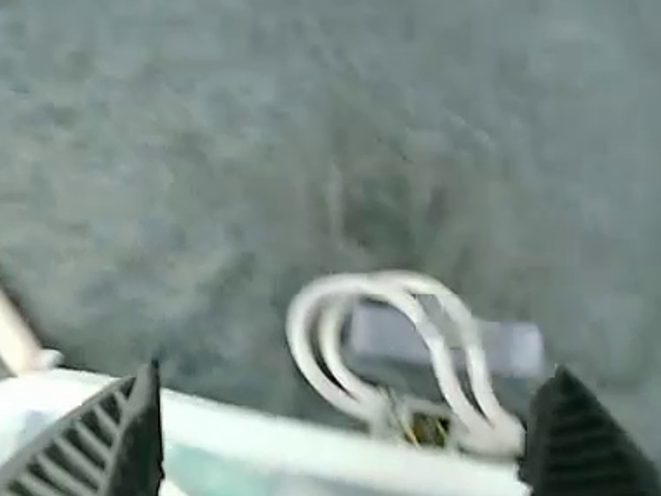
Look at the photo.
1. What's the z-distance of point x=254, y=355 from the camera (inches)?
10.3 inches.
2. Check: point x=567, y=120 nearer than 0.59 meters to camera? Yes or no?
Yes.
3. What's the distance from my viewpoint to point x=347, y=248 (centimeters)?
27.1 centimeters.
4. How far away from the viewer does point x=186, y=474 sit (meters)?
0.245 meters.
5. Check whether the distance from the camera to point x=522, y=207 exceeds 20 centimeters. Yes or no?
Yes.
